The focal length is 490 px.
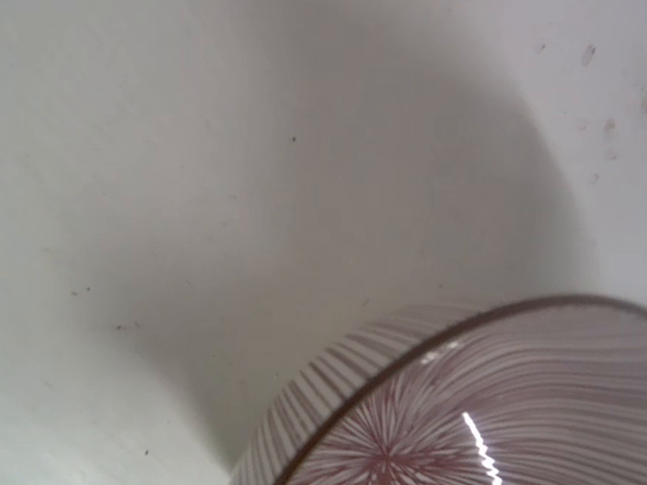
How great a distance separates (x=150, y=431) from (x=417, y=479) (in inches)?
2.98

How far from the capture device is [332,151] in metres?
0.125

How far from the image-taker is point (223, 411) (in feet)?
0.409

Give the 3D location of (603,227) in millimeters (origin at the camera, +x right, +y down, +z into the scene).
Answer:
(82, -4, 164)

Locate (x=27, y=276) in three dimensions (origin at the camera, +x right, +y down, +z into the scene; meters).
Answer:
(-0.066, 0.007, 0.099)

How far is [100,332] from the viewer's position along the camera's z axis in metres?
0.108

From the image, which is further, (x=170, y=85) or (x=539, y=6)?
(x=539, y=6)

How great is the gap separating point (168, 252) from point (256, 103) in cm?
3.9

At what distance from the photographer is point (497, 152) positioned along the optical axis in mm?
145

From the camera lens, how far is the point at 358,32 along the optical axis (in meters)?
0.123

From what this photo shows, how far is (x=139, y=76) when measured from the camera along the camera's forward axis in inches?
4.06

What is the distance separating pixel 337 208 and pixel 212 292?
3.8cm

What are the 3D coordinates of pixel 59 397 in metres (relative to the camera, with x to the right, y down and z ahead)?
(-0.063, 0.035, 0.106)

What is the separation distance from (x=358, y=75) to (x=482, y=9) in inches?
1.48

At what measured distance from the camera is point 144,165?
10.6 cm

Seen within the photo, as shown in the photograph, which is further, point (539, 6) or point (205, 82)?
point (539, 6)

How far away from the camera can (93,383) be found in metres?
0.109

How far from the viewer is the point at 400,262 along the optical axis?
13.8 cm

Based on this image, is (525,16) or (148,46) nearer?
(148,46)

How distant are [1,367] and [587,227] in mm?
166

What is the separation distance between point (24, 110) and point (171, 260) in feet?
0.144
